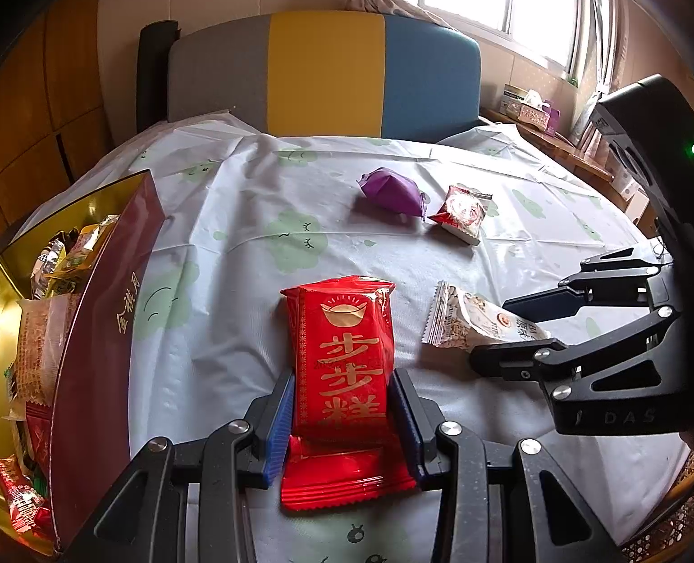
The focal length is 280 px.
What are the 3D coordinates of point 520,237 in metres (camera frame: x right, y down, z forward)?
(0.173, -0.047, 0.236)

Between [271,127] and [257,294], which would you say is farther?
[271,127]

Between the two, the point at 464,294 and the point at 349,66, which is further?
the point at 349,66

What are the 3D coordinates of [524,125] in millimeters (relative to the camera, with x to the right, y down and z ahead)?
(724, -659, 835)

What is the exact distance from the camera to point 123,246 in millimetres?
124

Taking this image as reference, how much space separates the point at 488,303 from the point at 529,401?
2.45 inches

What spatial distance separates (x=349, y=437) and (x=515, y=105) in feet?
4.38

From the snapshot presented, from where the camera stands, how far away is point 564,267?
0.699 feet

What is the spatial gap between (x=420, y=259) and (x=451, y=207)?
69 mm

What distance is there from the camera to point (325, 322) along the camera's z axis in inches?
4.78

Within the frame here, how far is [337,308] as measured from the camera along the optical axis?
4.98 inches

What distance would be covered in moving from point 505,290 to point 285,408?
0.17 m

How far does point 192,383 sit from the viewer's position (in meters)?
0.12

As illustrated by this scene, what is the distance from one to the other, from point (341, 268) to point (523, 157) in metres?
0.74

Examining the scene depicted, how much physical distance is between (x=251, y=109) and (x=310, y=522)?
0.97 meters

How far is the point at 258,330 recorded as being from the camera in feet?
0.45

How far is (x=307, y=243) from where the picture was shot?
7.44 inches

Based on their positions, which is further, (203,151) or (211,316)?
(203,151)

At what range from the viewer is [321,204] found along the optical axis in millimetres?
227

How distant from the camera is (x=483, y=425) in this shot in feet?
0.35

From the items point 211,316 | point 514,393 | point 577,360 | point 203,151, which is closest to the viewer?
point 577,360

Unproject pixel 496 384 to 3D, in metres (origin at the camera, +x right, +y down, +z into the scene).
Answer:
(0.080, 0.053, 0.124)

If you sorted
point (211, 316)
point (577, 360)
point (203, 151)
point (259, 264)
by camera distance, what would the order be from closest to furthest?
1. point (577, 360)
2. point (211, 316)
3. point (259, 264)
4. point (203, 151)
